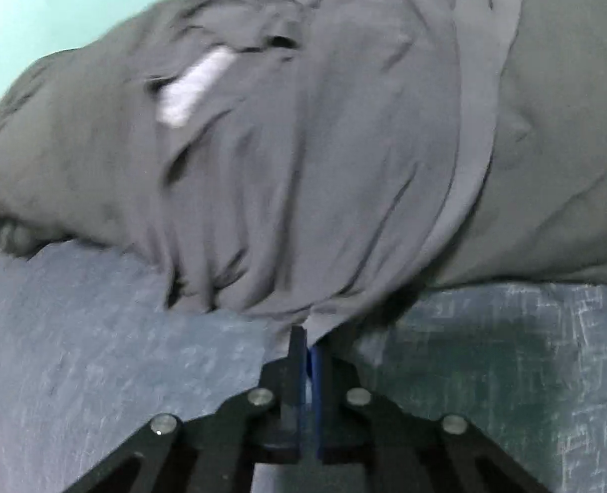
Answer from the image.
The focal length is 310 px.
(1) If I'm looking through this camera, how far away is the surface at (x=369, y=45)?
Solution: 12cm or so.
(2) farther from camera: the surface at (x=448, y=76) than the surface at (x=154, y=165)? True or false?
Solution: false
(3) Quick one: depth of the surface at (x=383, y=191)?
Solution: Roughly 12cm.
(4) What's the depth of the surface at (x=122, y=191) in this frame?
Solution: It's 18cm away.
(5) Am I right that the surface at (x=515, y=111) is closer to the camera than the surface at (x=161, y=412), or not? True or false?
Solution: true
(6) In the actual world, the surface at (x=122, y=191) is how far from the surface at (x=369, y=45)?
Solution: ~17cm
